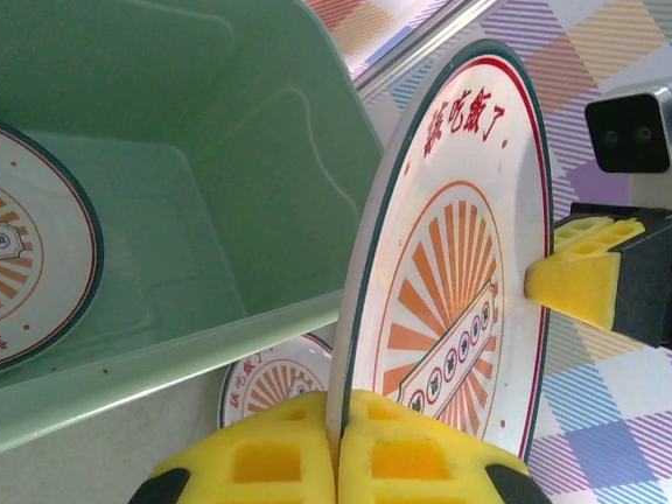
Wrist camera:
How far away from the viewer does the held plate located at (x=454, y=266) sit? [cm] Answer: roughly 14.8 cm
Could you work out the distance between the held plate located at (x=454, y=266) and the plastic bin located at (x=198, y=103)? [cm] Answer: roughly 34.0 cm
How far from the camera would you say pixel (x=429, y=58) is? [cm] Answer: roughly 73.8 cm
